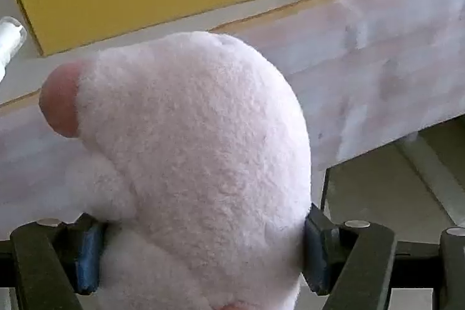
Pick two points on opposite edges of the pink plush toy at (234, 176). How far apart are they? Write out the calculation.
Actual span ≈ 5.6 cm
Endpoints: (98, 217), (310, 154)
Span in pixels = √((310 − 98)² + (217 − 154)²) = 221 px
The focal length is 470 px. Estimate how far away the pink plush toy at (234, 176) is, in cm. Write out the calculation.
Depth = focal length × actual span / span in pixels = 470 × 5.6 / 221 = 11.9 cm
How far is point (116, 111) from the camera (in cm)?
11.3
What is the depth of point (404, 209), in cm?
102.5
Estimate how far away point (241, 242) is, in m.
0.104
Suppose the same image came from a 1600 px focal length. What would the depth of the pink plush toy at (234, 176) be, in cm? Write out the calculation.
Depth = focal length × actual span / span in pixels = 1600 × 5.6 / 221 = 40.5 cm
